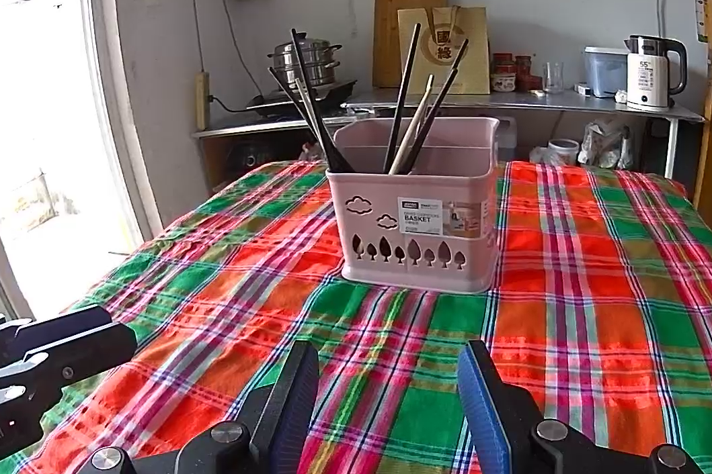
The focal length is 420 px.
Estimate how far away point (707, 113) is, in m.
0.999
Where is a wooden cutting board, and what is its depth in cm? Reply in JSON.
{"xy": [397, 0], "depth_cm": 149.1}
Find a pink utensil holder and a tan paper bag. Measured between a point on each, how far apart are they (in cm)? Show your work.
Pink utensil holder: at (419, 230), depth ≈ 36.2 cm
Tan paper bag: at (453, 24), depth ≈ 126.8 cm
Difference in the image plane ≈ 78.9 cm
Depth difference = 126.8 − 36.2 = 90.6 cm
Straight-line distance = √(difference in the image plane² + depth difference²) = √(78.9² + 90.6²) = 120.1 cm
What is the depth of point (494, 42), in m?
1.496
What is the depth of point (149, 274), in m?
0.453
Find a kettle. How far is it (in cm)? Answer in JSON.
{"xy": [647, 63], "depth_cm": 98.2}
